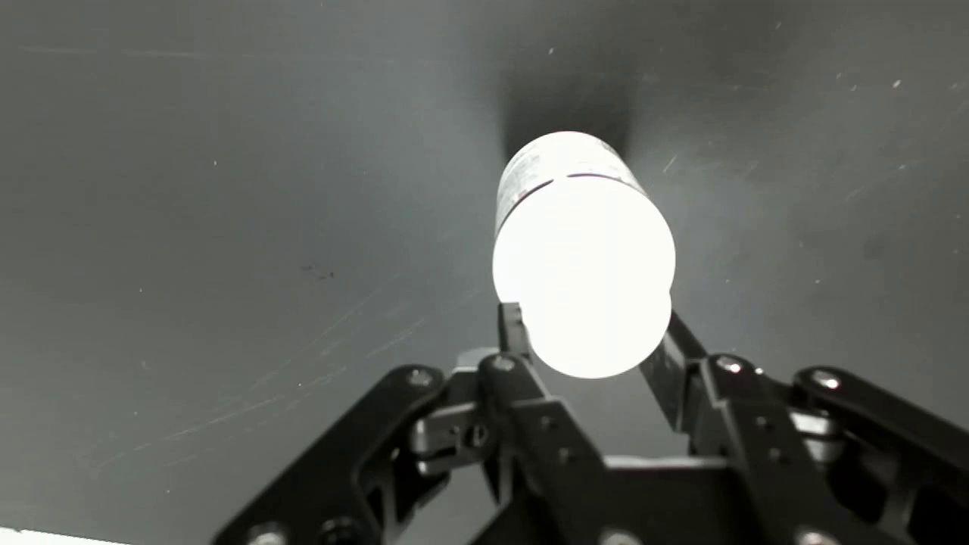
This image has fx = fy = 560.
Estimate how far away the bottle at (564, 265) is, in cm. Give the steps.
True size ≈ 4.7 cm
Endpoints: (509, 301), (655, 207)
Size in pixels = √((655 - 509)² + (301 - 207)²) = 174 px
Depth = focal length × true size / size in pixels = 560 × 4.7 / 174 = 15.1 cm
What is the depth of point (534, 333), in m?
0.151
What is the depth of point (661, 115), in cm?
24.2
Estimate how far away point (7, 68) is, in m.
0.285
